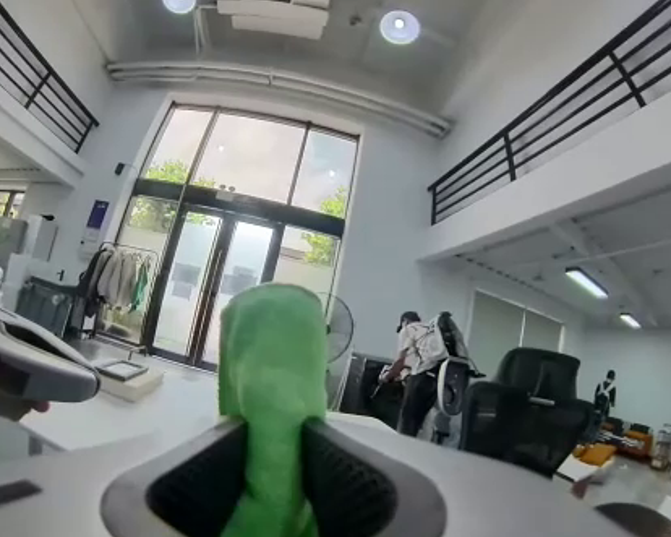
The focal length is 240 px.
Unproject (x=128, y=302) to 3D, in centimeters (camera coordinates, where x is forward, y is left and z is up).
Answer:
(247.9, 270.8, -40.7)

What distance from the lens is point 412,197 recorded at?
405.5cm

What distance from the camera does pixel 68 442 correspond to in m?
0.211

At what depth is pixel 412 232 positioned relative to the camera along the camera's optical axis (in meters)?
3.931

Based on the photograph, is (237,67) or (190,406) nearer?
(190,406)

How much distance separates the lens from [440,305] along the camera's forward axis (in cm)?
384.7

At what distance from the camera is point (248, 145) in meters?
3.793

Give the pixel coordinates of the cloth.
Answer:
(266, 451)

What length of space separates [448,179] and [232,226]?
341.1 centimetres

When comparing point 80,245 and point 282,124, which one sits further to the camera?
point 282,124

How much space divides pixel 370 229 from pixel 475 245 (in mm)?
1467

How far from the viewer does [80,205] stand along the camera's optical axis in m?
2.545

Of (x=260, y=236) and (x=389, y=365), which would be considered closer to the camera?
(x=389, y=365)

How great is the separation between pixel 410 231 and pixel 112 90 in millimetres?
6033

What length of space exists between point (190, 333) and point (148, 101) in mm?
4213

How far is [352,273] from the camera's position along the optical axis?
355.5 cm

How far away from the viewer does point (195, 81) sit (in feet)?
10.960

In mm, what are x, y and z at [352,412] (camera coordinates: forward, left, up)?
(2487, -246, -1586)
